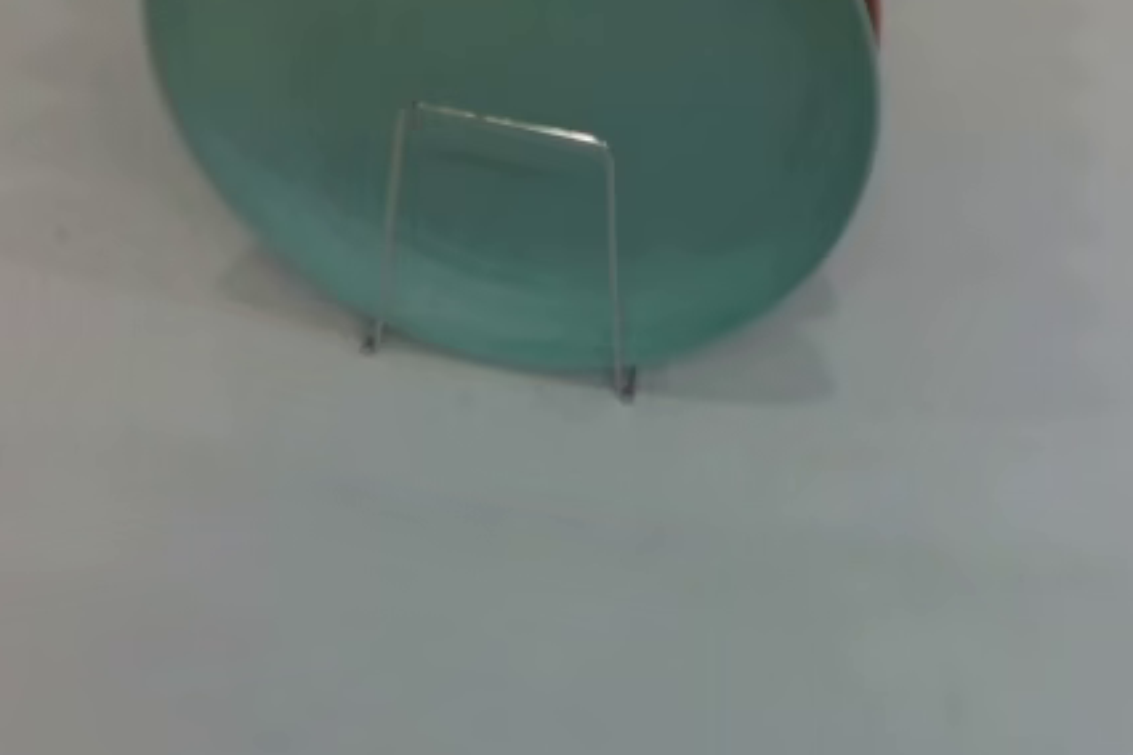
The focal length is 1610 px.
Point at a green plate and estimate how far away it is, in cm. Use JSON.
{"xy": [706, 120], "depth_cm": 50.4}
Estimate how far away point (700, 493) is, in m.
0.51
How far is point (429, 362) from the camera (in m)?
0.52
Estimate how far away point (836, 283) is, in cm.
56.3
